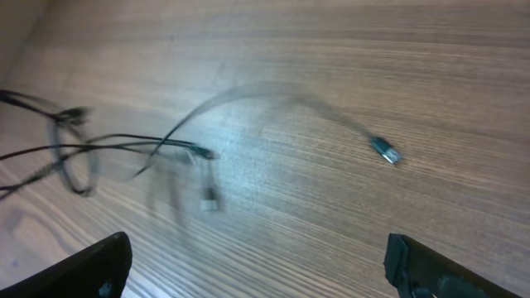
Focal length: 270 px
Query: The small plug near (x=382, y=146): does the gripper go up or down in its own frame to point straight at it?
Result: down
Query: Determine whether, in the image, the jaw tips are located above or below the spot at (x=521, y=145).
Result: below
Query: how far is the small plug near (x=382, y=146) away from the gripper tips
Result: around 23.2 cm
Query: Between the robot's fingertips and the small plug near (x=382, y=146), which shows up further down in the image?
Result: the robot's fingertips
